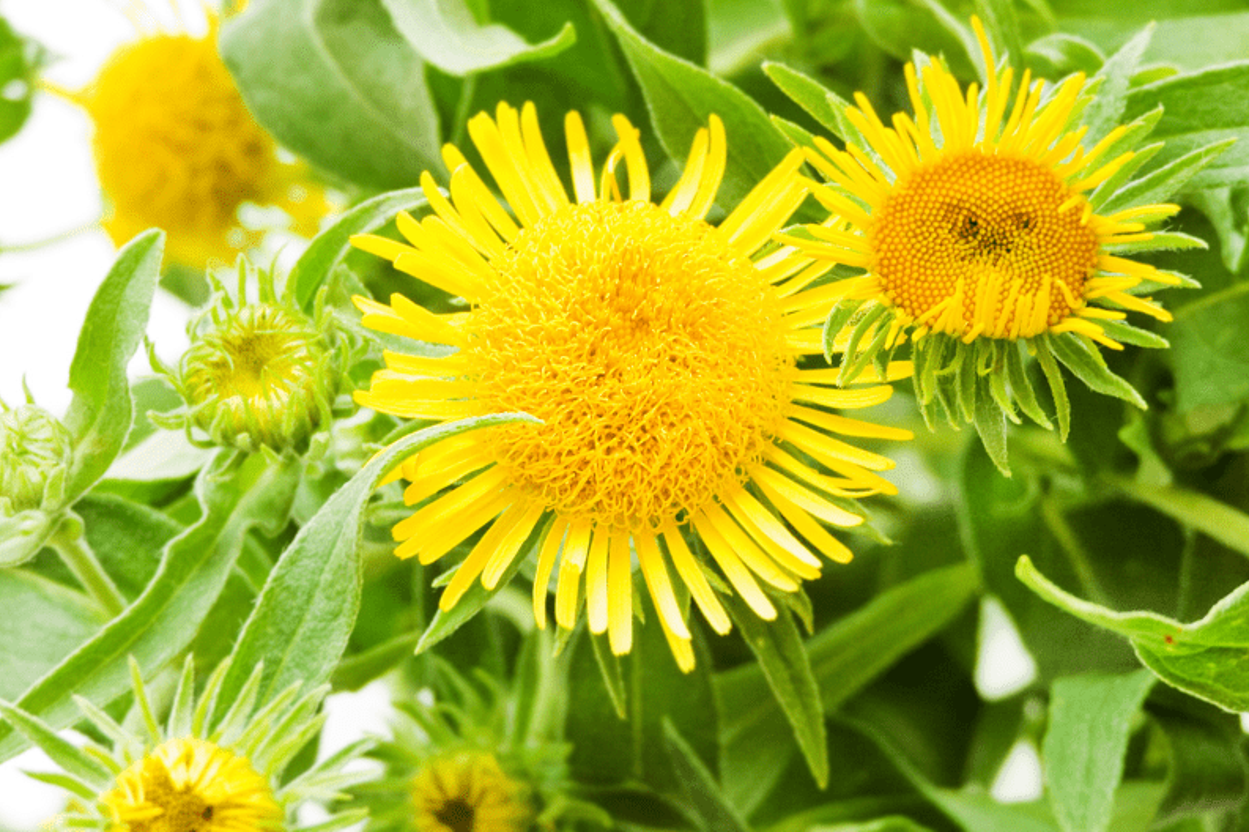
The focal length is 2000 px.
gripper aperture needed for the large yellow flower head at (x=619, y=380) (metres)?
0.04 m
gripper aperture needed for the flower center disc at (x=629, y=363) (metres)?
0.02 m
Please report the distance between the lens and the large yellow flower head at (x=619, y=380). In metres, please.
0.13 m
